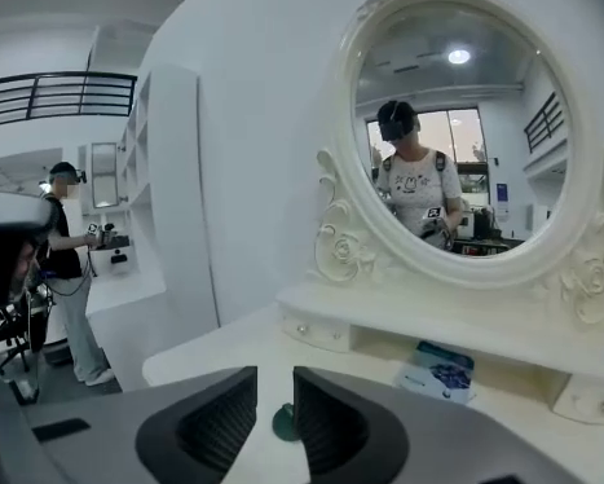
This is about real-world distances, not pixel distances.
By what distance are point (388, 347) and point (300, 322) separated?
18.7 cm

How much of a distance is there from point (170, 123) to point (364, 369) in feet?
3.796

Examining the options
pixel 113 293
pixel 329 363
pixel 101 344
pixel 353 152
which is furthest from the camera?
pixel 113 293

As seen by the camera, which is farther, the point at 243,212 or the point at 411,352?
the point at 243,212

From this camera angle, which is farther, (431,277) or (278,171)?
(278,171)

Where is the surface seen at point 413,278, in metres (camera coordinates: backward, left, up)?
(-0.360, -0.218, -0.066)

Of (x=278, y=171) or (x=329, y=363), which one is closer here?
(x=329, y=363)

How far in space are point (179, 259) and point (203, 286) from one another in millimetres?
196

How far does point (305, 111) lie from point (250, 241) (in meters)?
0.459

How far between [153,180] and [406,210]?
926 mm

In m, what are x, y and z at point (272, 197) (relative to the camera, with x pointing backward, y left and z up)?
(-0.620, 0.092, 0.144)

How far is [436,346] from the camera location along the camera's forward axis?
32.9 centimetres

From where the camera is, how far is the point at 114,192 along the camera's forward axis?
1.178 meters

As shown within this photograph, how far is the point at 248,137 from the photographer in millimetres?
652

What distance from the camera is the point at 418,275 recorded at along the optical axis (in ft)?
1.155

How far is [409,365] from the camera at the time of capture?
0.289 metres

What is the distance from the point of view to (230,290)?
0.838m

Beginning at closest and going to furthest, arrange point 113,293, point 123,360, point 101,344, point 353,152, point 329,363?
point 329,363 < point 353,152 < point 101,344 < point 123,360 < point 113,293

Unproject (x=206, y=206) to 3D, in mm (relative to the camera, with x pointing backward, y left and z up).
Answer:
(-885, 461, 185)

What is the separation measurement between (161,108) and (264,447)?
47.41 inches

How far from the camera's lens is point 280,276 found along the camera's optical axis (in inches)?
24.96

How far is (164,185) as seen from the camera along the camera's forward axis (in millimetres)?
742

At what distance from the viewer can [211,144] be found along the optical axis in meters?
0.801
